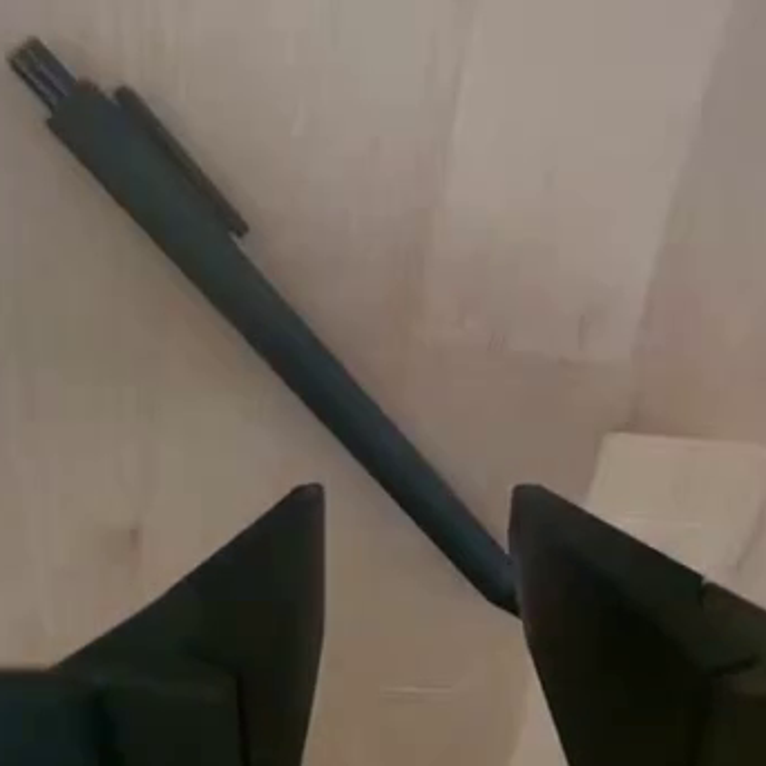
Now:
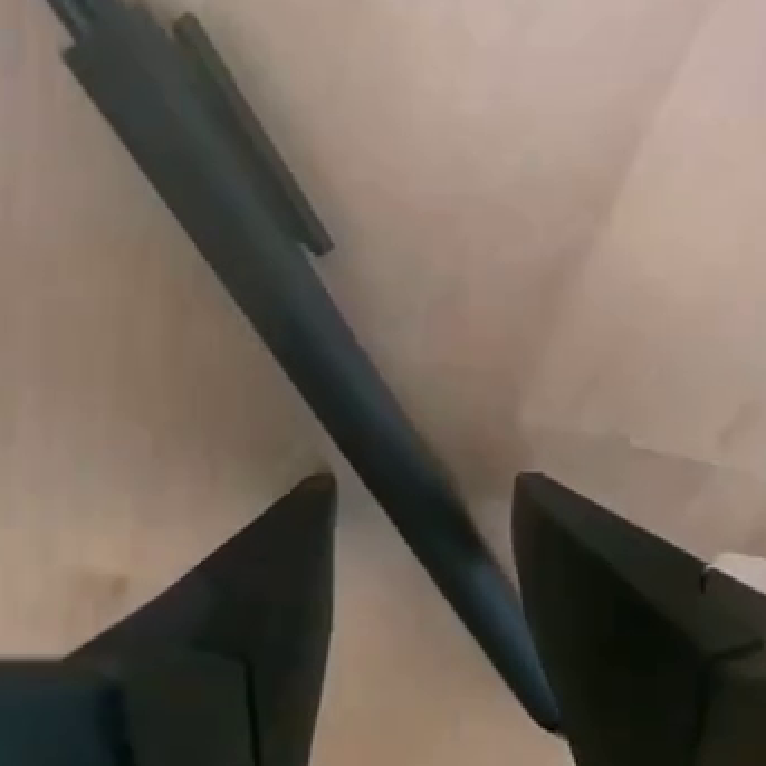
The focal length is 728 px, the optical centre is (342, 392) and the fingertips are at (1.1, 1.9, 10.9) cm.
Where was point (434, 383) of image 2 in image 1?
[347, 319]
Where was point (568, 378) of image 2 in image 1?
[447, 302]
